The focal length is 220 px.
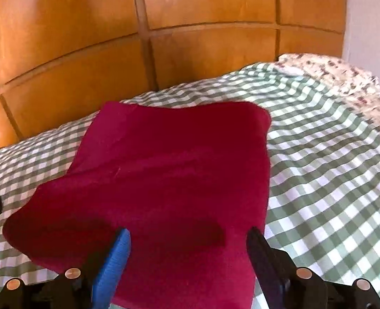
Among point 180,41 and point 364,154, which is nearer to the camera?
point 364,154

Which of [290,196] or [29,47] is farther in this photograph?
[29,47]

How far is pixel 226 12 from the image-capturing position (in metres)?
0.479

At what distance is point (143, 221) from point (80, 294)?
0.296 feet

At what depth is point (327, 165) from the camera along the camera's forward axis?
0.260m

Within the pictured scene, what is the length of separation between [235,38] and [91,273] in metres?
0.606

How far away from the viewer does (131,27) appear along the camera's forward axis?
0.431m

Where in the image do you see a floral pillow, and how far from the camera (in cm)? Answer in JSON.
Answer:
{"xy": [348, 81], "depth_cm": 44.9}

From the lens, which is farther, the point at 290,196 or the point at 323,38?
the point at 323,38

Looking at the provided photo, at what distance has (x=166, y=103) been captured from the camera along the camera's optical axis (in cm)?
42.3

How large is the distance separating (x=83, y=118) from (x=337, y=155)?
19.44 inches

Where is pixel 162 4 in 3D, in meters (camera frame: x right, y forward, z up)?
(-0.062, 0.421, 0.349)

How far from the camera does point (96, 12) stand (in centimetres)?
37.7

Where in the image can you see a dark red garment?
(175, 194)

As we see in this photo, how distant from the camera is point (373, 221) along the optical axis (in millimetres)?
176

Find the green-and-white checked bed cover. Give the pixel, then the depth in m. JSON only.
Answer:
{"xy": [348, 188], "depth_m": 0.222}

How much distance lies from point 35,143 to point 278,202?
458 millimetres

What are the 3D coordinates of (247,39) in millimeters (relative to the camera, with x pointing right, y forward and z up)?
(157, 540, 325)

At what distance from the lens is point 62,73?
42.6cm

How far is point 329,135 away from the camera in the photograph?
1.075ft
